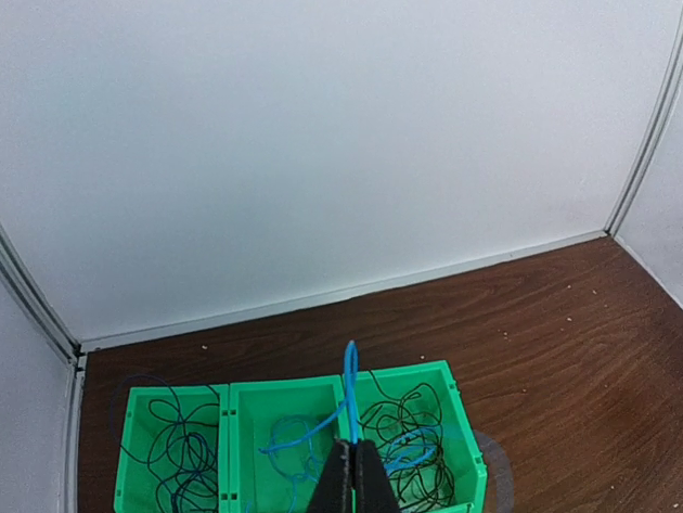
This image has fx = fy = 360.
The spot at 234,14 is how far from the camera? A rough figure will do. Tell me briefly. It's 30 cm away.
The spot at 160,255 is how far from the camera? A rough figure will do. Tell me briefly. It's 46 cm away.
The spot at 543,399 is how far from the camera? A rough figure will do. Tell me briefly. It's 42 cm away.
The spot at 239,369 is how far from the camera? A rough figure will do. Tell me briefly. It's 47 cm away.
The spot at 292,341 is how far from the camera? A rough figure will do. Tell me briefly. It's 51 cm away.
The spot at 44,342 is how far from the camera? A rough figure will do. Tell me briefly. It's 43 cm away.
